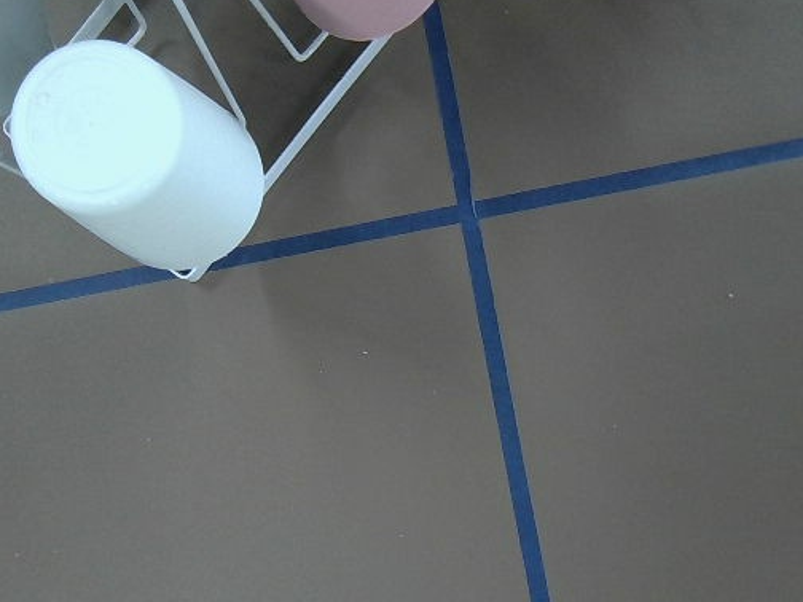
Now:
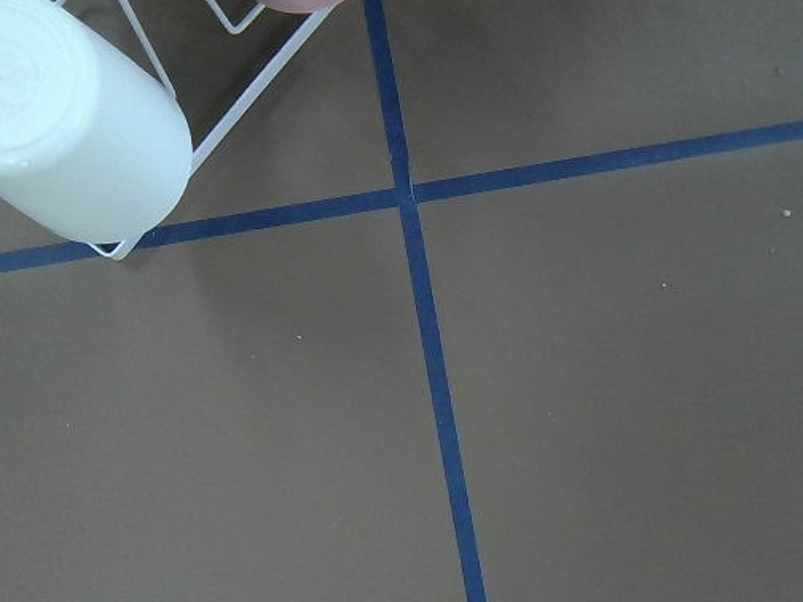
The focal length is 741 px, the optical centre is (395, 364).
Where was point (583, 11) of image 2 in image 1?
[644, 23]
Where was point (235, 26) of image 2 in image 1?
[301, 53]
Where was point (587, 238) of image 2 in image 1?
[650, 249]
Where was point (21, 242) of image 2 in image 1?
[104, 267]
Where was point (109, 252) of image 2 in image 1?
[185, 275]
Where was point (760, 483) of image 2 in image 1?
out of view
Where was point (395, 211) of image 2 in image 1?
[458, 227]
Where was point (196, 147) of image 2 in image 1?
[266, 172]
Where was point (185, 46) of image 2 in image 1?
[254, 75]
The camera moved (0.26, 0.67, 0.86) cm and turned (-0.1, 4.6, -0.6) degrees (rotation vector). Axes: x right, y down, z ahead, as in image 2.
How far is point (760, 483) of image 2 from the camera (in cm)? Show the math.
Match in image 1: out of view, so can't triangulate
Depth ≈ 38.4 cm
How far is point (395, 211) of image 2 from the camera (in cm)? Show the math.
Match in image 1: (458, 227)
Lens distortion: small
With the camera's turn undone = (458, 227) rotated by (0.1, -4.6, 0.6) degrees = (400, 227)
Disparity in y = 227 − 211 = 16 px
Pixels from centre = 227 − 364 = -137 px
Depth = (focal length × move down − pixels from centre × move ahead) ÷ disparity = (741 × 0.67 − (-137) × 0.86) ÷ 16 = (496.47 − (-117.82)) ÷ 16 = 614.29 ÷ 16 = 38.4 cm
